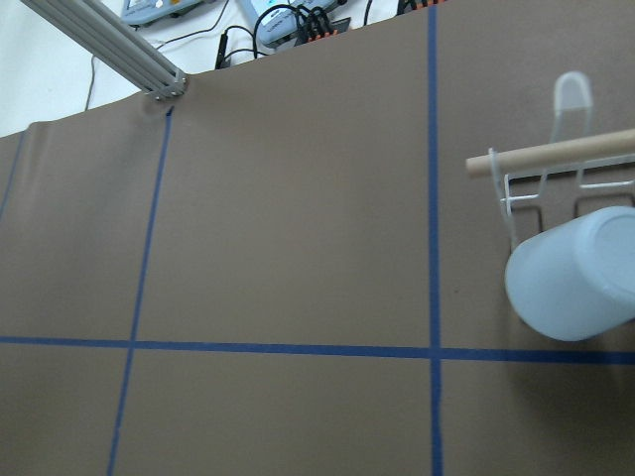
1. Estimate how far point 436,238 lies from point 402,31 in the physical scene.
approx 10.5 in
2. Estimate how far point 496,441 lies from point 342,268 in the physical scene.
approx 8.4 in
3. Estimate how far point 546,189 lies from point 436,295 in the physical scene.
approx 5.4 in
4. what depth is point 436,295 at
Depth: 17.2 in.
